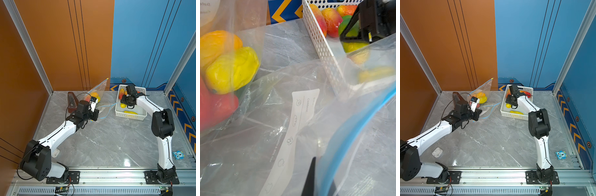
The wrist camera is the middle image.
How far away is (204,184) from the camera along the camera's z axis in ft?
0.830

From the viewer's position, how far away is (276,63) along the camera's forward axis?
1.204 ft

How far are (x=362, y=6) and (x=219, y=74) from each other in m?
0.255

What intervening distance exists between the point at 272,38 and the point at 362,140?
14.09 inches

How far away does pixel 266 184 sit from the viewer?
0.251 metres

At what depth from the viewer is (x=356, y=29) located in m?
0.253

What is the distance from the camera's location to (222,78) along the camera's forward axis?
0.212 metres

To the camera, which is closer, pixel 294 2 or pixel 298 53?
pixel 298 53

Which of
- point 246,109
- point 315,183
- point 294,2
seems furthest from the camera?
point 294,2

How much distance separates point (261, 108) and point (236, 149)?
0.083 m

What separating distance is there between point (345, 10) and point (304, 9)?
141 millimetres

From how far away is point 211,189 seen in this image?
250 millimetres

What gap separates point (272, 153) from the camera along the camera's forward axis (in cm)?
27.2

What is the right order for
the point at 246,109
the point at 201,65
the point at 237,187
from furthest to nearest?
the point at 246,109
the point at 237,187
the point at 201,65

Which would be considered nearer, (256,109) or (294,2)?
(256,109)

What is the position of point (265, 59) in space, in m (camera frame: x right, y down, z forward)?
(-0.082, -0.098, 0.371)

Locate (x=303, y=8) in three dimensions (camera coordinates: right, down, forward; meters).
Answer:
(0.019, -0.267, 0.408)

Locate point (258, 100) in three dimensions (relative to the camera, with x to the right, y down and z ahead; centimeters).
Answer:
(-8.4, 0.4, 31.9)

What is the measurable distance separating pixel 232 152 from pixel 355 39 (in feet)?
1.014

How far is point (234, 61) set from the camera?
23.0 centimetres

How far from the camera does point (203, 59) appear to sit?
206 millimetres

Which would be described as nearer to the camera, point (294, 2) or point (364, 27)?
point (364, 27)
